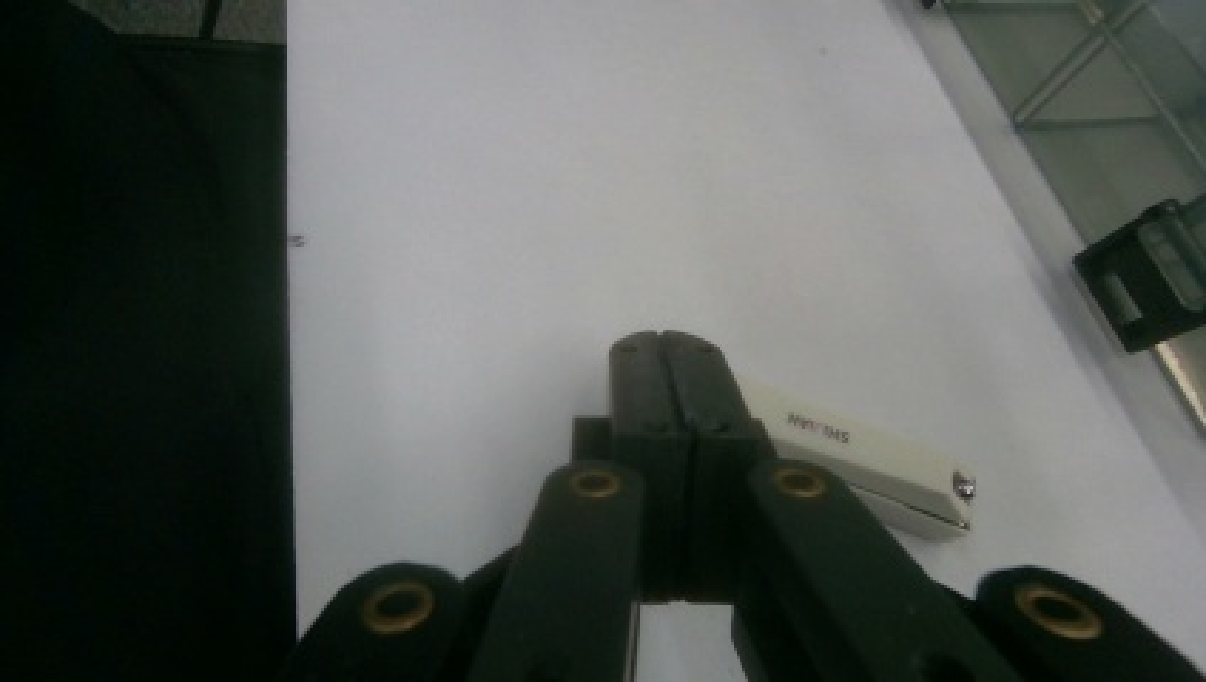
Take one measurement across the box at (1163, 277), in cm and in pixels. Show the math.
Real span ≈ 2.6 cm
Endpoints: (1135, 221), (1190, 330)
Span in the image = √((1190 − 1135)² + (330 − 221)²) = 122 px
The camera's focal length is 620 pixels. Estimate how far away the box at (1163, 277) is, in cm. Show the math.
Distance = focal length × real span / span in the image = 620 × 2.6 / 122 = 13.2 cm
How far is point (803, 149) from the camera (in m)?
0.160
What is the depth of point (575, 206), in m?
0.141
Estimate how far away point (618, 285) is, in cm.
13.4
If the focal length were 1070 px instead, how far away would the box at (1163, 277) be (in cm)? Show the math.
Distance = focal length × real span / span in the image = 1070 × 2.6 / 122 = 22.8 cm
